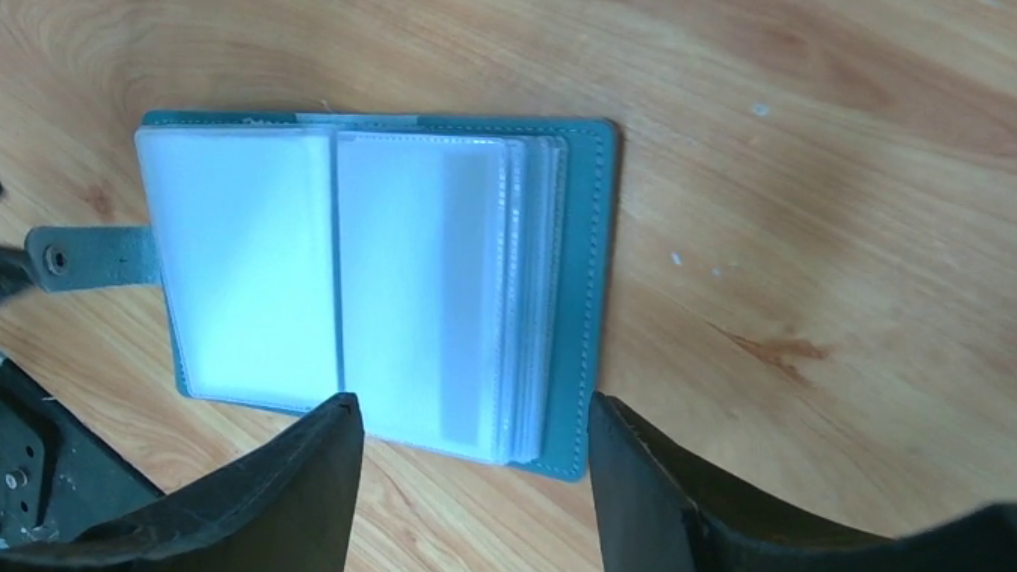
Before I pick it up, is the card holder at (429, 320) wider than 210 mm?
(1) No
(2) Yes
1
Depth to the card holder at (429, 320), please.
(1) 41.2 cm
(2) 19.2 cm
2
